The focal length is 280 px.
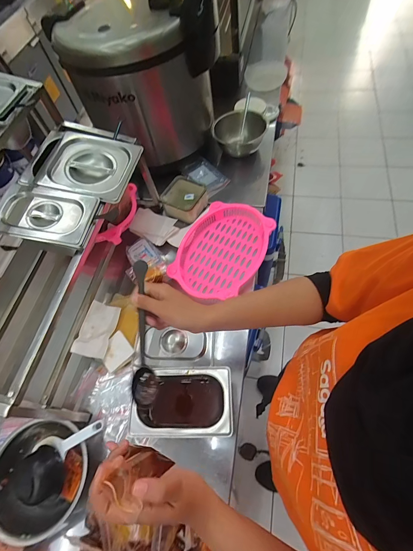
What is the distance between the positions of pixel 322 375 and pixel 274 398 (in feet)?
0.489

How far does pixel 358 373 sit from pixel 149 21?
126.8 cm

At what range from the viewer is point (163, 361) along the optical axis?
2.066ft

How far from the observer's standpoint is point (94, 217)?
0.531 meters

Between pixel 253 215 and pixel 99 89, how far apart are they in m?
0.505

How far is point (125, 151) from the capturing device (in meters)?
0.613

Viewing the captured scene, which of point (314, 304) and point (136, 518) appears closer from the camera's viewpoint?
point (136, 518)

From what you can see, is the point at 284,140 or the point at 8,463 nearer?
the point at 8,463

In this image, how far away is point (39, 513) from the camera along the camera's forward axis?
1.671 feet

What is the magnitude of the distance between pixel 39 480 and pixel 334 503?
0.503 m

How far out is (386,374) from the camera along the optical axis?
9.04 inches

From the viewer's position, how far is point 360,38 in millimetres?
2028

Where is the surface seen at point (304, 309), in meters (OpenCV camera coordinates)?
(0.154, 0.054, 0.449)

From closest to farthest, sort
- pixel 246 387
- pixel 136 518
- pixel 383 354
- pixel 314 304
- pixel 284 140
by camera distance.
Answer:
1. pixel 383 354
2. pixel 136 518
3. pixel 314 304
4. pixel 246 387
5. pixel 284 140

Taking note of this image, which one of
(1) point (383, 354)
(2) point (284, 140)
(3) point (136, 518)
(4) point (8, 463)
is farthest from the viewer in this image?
(2) point (284, 140)

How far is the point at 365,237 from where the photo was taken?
167.8 cm

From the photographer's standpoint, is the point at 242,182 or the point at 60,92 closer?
the point at 242,182

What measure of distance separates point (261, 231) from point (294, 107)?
1.590 m

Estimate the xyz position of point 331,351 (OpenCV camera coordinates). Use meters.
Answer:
(0.136, 0.083, 0.310)

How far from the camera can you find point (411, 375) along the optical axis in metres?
0.214

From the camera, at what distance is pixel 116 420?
56.3 cm

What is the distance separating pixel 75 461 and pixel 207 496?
346 mm

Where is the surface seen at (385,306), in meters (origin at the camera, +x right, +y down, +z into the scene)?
(0.172, 0.030, 0.274)
